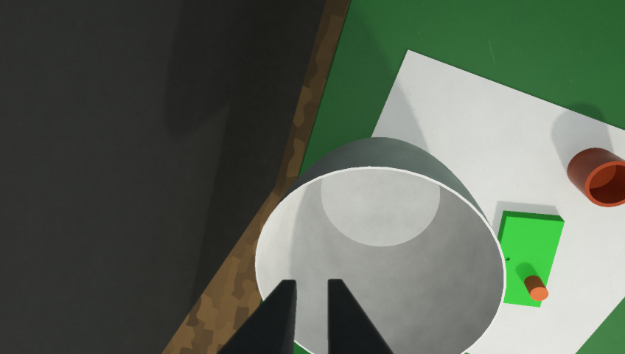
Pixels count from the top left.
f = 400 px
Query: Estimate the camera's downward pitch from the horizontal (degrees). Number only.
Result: 66
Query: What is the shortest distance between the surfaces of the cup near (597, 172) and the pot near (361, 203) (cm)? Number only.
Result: 13.7
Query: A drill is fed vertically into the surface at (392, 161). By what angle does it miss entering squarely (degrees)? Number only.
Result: 89
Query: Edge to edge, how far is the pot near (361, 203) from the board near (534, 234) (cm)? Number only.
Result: 7.6
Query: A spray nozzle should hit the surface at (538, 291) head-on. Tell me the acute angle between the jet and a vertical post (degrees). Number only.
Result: 1
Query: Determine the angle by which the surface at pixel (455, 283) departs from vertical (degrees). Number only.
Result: 8
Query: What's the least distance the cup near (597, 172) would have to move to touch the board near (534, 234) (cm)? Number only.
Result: 4.4
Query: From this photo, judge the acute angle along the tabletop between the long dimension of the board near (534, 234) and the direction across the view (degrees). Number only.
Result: 89
